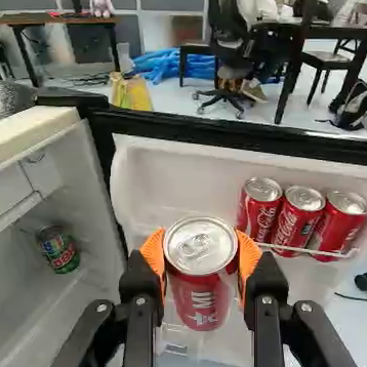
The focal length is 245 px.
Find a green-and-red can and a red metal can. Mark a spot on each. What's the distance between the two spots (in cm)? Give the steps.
Green-and-red can: pixel (57, 250), depth ≈ 52.5 cm
Red metal can: pixel (201, 301), depth ≈ 18.9 cm
Offset across the image ≈ 31.3 cm
Depth offset = 52.5 - 18.9 = 33.6 cm
Straight-line distance = √(offset across the image² + depth offset²) = √(31.3² + 33.6²) = 45.9 cm
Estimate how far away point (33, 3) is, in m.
2.501
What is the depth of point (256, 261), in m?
0.160
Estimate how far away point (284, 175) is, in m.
0.348
